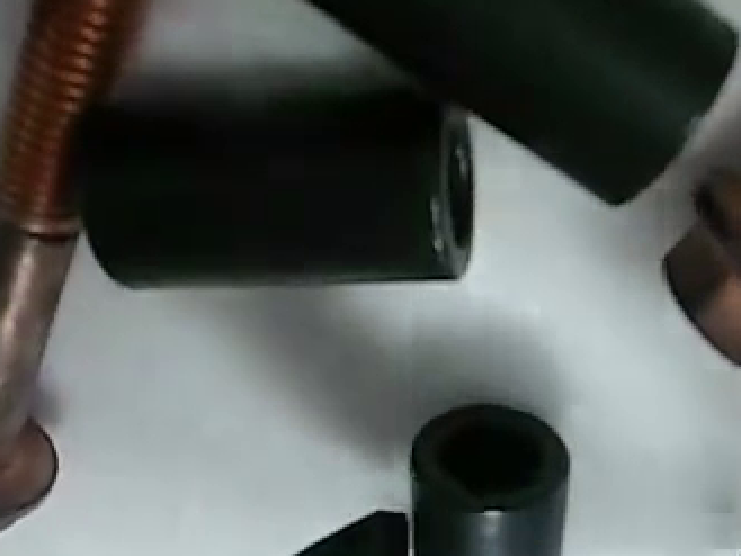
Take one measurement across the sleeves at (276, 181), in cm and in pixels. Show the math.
Real span ≈ 2.0 cm
Edges: (274, 83), (279, 285)
Span in pixels = √((279 − 274)² + (285 − 83)²) = 202 px
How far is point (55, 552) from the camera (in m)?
0.146
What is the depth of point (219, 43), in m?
0.097
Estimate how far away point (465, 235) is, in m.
0.097
